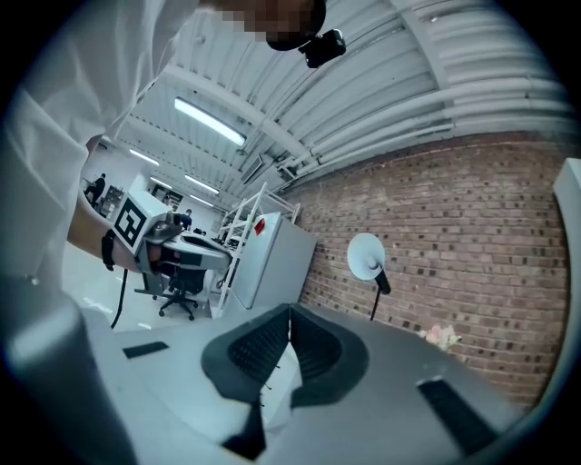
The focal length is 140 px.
Farther one, the spot at (x=365, y=166) or the spot at (x=282, y=205)? Answer in a sentence. Of the pair the spot at (x=365, y=166) and the spot at (x=282, y=205), the one farther out is the spot at (x=282, y=205).
i need the depth for the spot at (x=314, y=174)
Answer in a sentence. The z-distance from the camera to the spot at (x=314, y=174) is 2.07 meters.
Distance of the spot at (x=162, y=229) from the lens? Tell me briefly. The spot at (x=162, y=229) is at a depth of 0.16 meters.
I want the one farther from the camera, the spot at (x=228, y=277) or the spot at (x=278, y=261). Answer in a sentence. Of the spot at (x=228, y=277) and the spot at (x=278, y=261), the more remote from the camera is the spot at (x=228, y=277).
is the spot at (x=188, y=169) closer than 2 meters to the camera no
